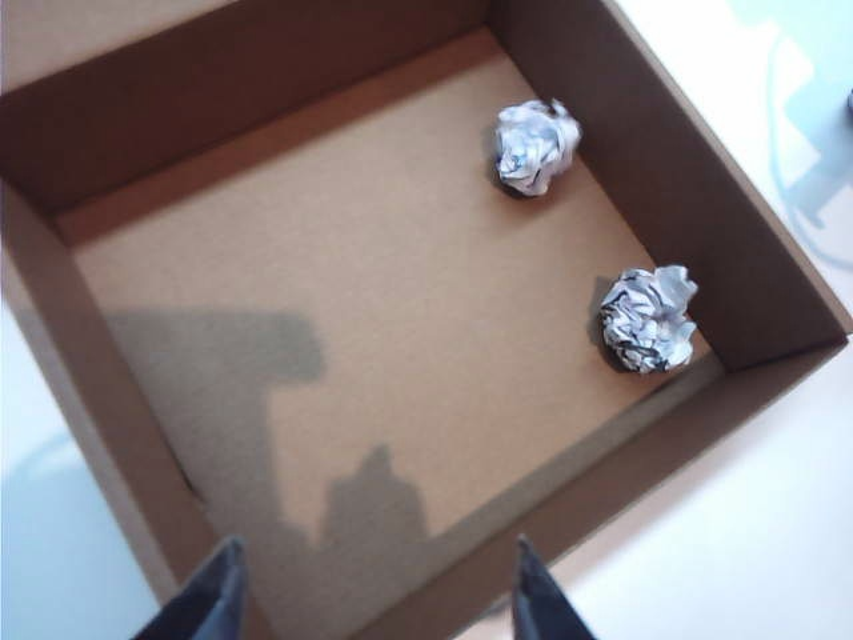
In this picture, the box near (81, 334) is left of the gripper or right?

Going by the photo, left.

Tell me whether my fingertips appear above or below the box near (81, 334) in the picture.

The fingertips appear below the box near (81, 334) in the picture.

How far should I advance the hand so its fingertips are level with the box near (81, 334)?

About 9.4 centimetres, forward only.

